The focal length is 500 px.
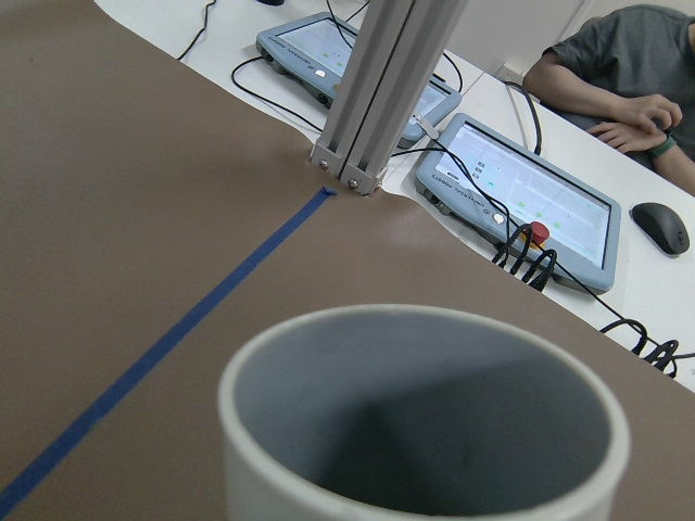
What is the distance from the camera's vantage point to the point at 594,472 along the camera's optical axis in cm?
10.1

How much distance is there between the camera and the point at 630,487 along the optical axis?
360 mm

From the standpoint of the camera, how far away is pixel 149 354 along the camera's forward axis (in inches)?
11.98

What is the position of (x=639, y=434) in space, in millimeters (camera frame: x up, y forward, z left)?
(-139, 396, -230)

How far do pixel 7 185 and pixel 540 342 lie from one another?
1.208ft

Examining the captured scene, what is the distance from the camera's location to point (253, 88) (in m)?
0.72

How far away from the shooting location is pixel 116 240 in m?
0.35

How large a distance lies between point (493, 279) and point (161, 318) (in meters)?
0.29

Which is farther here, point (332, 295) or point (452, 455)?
point (332, 295)

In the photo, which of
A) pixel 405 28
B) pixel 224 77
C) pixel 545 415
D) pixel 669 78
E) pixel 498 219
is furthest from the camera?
pixel 669 78

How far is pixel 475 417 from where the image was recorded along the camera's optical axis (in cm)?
14.4

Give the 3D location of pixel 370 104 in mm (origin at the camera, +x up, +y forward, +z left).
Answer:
(127, 414, -18)

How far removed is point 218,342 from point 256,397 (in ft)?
0.69

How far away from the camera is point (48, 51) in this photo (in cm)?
45.6

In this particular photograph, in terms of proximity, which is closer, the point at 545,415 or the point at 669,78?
the point at 545,415

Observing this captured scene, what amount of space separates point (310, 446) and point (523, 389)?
0.06 m

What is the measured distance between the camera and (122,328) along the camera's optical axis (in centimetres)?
30.9

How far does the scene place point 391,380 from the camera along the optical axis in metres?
0.15

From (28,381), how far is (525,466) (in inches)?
10.25

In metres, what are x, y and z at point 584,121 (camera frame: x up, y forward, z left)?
(0.310, 1.126, -0.529)

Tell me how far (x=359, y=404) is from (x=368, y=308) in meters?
0.03

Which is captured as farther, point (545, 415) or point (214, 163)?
point (214, 163)

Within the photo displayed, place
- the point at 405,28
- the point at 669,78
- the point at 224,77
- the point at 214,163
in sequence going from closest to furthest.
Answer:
1. the point at 405,28
2. the point at 214,163
3. the point at 224,77
4. the point at 669,78
